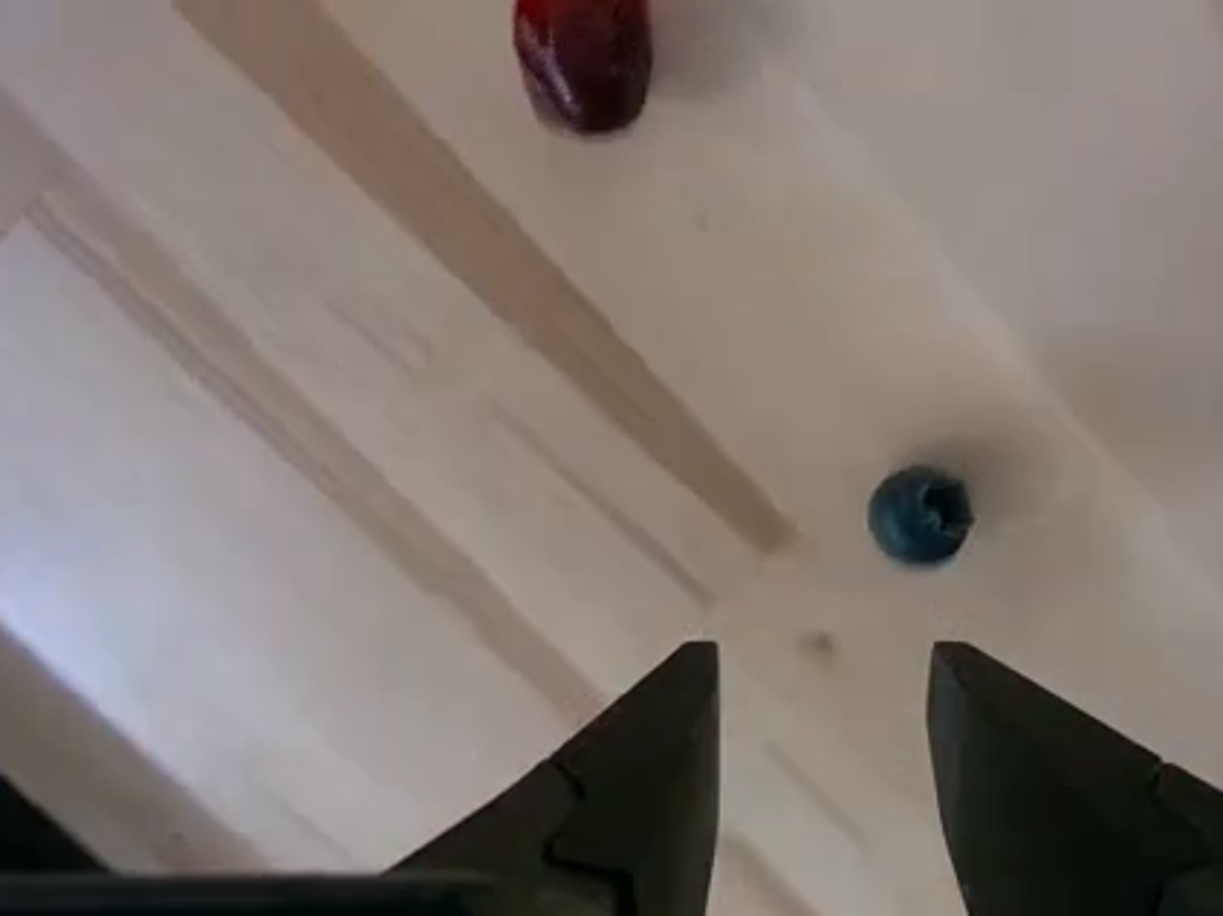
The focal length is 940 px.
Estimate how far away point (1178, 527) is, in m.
0.14
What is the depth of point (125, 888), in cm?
3.4
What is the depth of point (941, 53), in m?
0.13
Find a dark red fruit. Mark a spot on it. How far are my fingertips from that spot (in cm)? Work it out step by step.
Where the fingertips would meet: at (842, 692), depth ~ 11.0 cm
Dark red fruit: at (565, 56), depth ~ 11.7 cm
Ahead = object depth - fingertip depth = 11.7 - 11.0 = 0.7 cm
Right of the fingertips ~ -3.4 cm
Down from the fingertips ~ -7.8 cm
Straight-line distance = sqrt(ahead**2 + right**2 + down**2) = sqrt(0.7**2 + (-3.4)**2 + (-7.8)**2) = 8.5 cm
